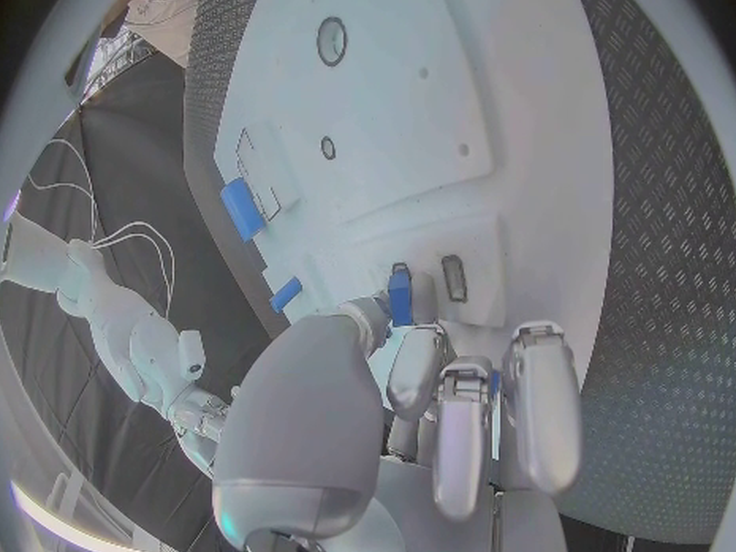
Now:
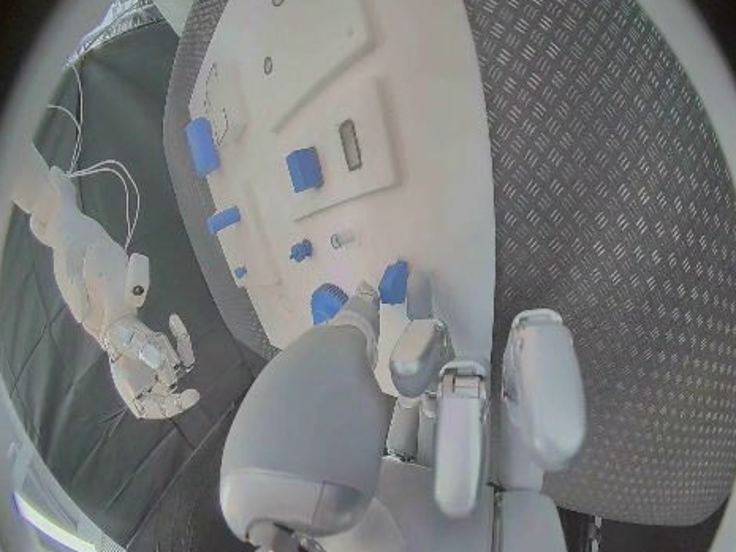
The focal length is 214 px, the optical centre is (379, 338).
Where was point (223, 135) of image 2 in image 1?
[275, 214]
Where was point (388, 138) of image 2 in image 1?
[502, 282]
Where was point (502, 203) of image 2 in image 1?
[594, 345]
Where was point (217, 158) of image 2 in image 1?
[264, 223]
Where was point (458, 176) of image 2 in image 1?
[563, 324]
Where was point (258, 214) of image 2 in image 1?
[324, 286]
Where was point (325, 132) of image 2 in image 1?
[422, 250]
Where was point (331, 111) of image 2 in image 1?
[431, 232]
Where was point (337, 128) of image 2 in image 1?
[440, 253]
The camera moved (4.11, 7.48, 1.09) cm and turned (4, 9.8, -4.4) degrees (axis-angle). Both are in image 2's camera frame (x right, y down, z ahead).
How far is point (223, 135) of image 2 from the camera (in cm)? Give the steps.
In image 1: (275, 214)
Lens distortion: too large to triangulate
Depth by eye ~ 14.1 cm
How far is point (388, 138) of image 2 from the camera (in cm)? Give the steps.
In image 1: (502, 282)
Lens distortion: too large to triangulate
Depth by eye ~ 9.7 cm
